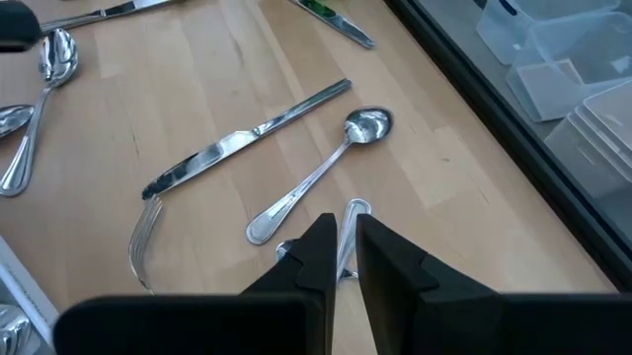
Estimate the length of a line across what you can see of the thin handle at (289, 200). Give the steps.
Actual size ≈ 12.5 cm
Edges: (249, 241), (348, 142)
Size in pixels = √((348 - 249)² + (241 - 142)²) = 140 px
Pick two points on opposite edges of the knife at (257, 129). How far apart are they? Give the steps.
Actual size ≈ 22.4 cm
Edges: (142, 194), (347, 79)
Size in pixels = √((347 - 142)² + (194 - 79)²) = 235 px
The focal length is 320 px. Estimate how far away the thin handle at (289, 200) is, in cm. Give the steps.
Distance from the camera = focal length × actual size / size in pixels = 320 × 12.5 / 140 = 28.6 cm
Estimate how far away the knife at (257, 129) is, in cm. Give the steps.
Distance from the camera = focal length × actual size / size in pixels = 320 × 22.4 / 235 = 30.5 cm
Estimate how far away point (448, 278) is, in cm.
6.3
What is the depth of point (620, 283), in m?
0.244
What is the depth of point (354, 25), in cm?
37.5
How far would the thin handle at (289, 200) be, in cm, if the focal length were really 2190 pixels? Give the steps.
Distance from the camera = focal length × actual size / size in pixels = 2190 × 12.5 / 140 = 195.5 cm
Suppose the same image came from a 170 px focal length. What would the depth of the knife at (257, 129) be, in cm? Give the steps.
Distance from the camera = focal length × actual size / size in pixels = 170 × 22.4 / 235 = 16.2 cm
